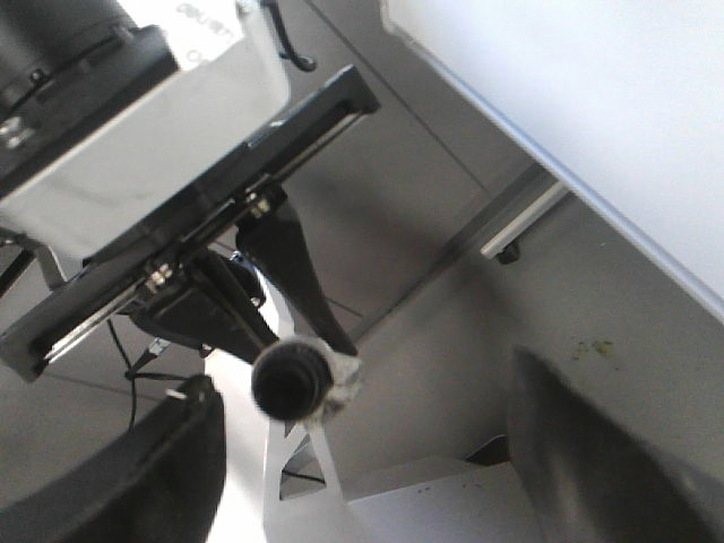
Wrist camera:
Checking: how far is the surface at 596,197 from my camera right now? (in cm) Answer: Approximately 46 centimeters.
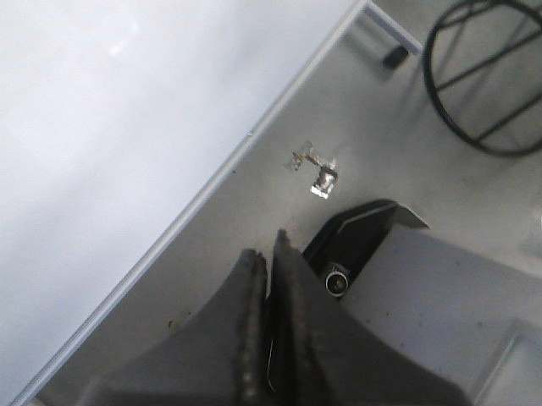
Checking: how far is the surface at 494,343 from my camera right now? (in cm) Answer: Approximately 56 centimeters.
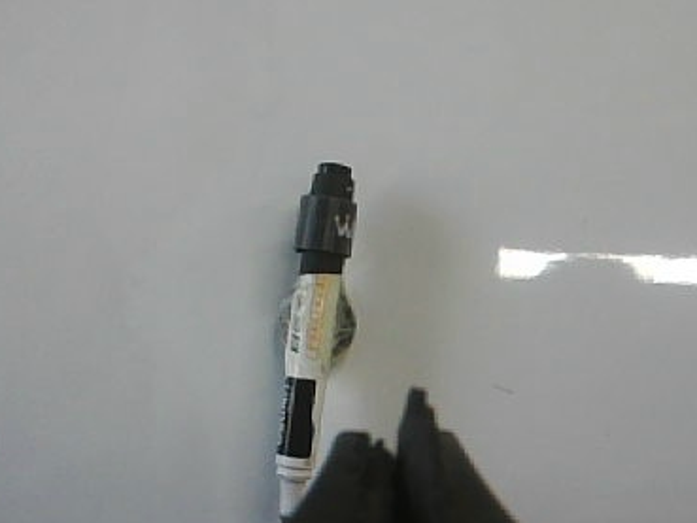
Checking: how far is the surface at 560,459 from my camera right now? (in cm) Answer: Approximately 35 centimeters.
